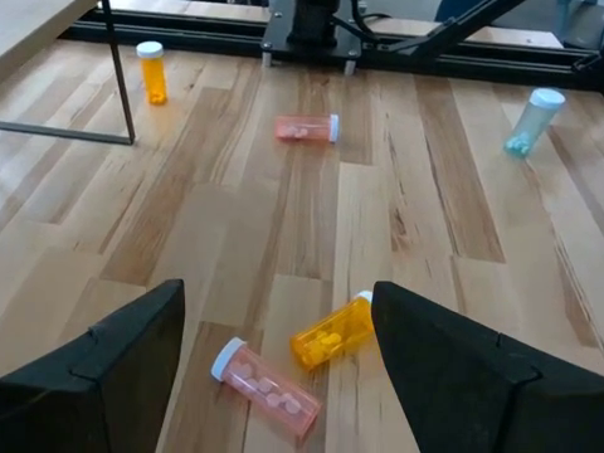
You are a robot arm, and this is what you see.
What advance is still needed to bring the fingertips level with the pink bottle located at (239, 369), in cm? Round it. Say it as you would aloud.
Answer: ten centimetres
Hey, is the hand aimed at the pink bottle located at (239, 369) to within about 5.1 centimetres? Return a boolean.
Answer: false
